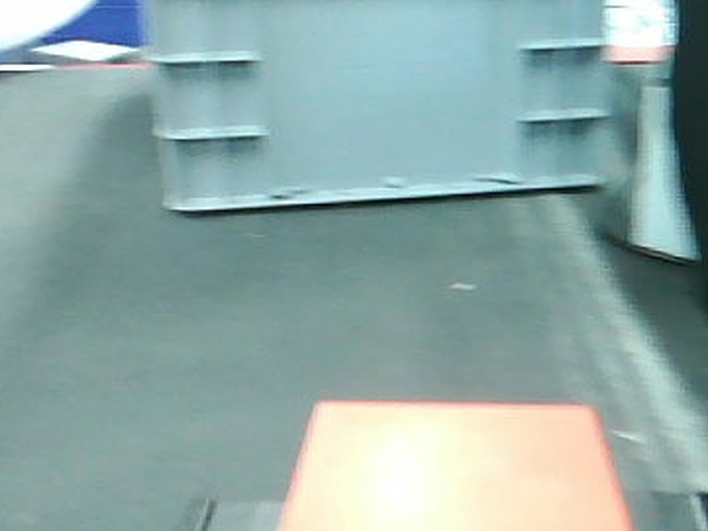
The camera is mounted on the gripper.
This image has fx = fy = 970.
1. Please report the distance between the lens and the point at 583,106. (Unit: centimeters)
87.7 cm
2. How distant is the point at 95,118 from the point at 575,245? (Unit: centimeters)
64.1 cm
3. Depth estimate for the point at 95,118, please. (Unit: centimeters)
117.9 cm
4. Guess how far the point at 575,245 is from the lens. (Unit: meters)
0.783 m
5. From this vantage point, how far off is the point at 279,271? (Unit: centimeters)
76.7 cm
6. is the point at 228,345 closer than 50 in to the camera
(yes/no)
yes
